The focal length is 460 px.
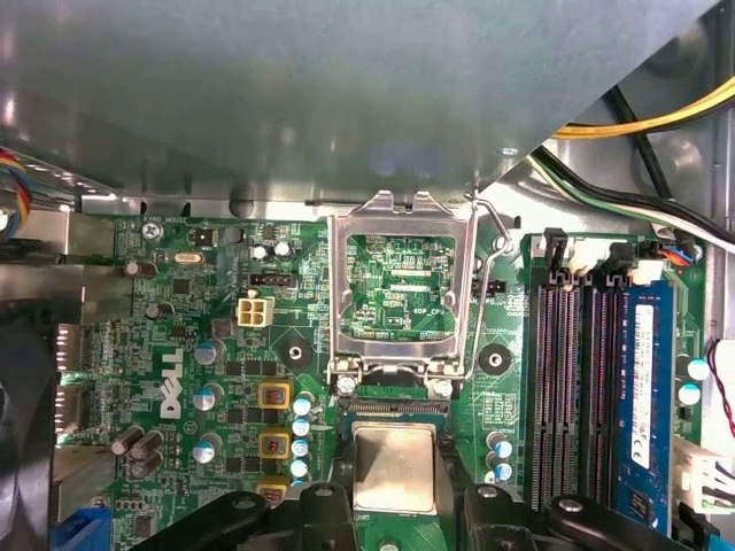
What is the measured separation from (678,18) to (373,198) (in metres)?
0.102

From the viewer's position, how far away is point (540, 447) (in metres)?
0.168

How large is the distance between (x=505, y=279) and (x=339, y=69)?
124mm

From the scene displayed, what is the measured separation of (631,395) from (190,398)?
6.35 inches

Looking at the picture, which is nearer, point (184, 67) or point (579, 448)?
point (184, 67)

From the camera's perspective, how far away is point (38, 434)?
119 millimetres

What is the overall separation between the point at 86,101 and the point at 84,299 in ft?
0.258

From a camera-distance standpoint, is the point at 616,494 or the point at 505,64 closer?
the point at 505,64

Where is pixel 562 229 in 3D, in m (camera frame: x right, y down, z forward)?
(0.071, -0.019, 0.165)

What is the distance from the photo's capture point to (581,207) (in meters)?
0.180

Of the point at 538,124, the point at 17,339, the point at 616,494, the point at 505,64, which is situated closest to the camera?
the point at 505,64

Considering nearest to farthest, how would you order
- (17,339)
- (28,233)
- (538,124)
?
(538,124), (17,339), (28,233)

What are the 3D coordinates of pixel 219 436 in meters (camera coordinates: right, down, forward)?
(-0.056, 0.059, 0.171)

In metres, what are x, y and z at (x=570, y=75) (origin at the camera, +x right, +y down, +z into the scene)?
(0.030, -0.031, 0.067)

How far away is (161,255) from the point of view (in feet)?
0.564

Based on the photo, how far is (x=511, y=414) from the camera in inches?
6.80

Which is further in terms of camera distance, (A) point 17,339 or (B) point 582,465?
(B) point 582,465

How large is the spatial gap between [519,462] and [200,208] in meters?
0.158

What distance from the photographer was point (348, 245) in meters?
0.172

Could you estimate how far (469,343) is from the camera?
173 millimetres

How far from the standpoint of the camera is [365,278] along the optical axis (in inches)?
6.79

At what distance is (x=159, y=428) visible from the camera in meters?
0.171

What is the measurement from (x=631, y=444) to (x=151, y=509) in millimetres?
178
